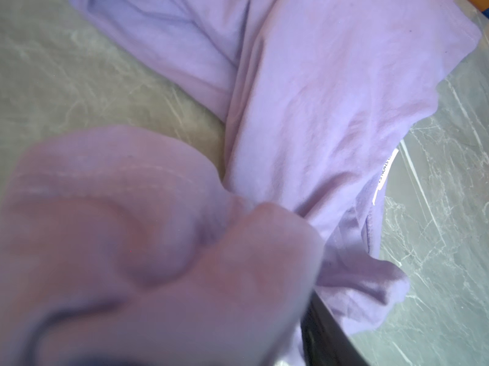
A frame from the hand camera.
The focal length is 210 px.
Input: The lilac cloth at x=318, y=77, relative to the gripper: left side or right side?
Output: Right
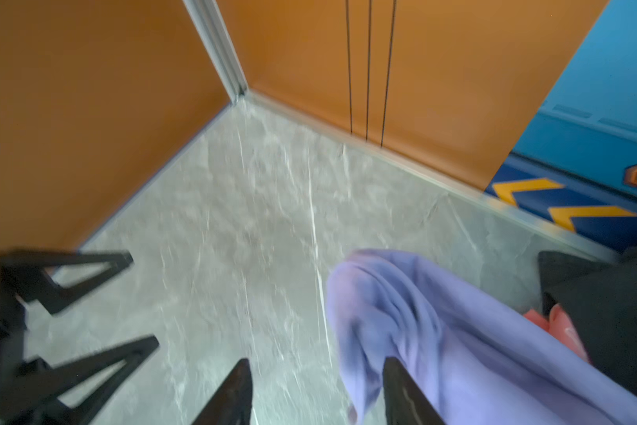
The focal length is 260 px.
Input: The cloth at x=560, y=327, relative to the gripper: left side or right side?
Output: Right
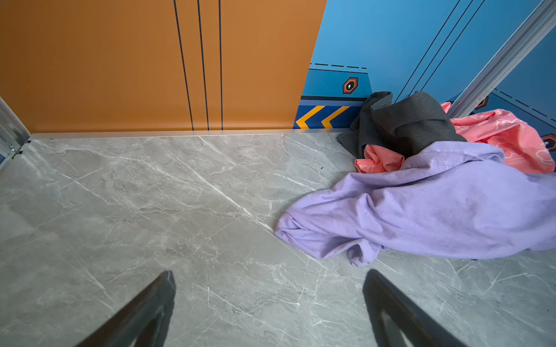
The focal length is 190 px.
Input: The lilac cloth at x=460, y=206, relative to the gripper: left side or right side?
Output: Right
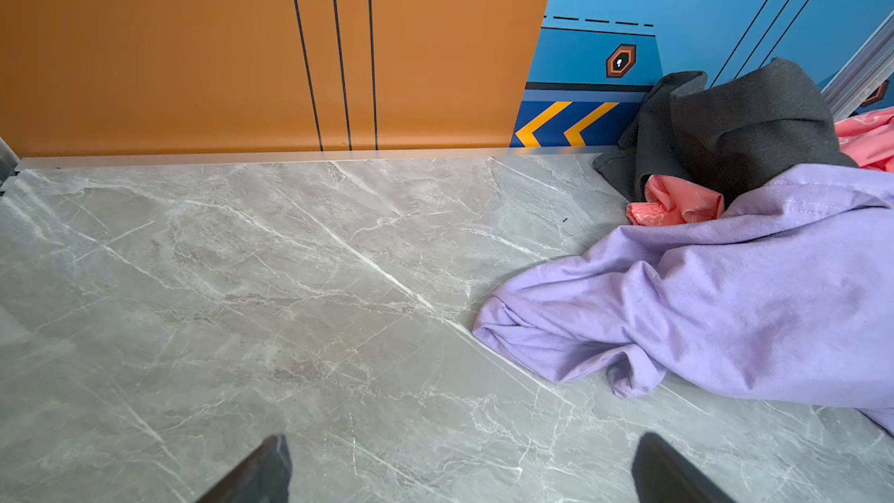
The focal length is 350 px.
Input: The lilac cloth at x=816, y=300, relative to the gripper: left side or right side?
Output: Right
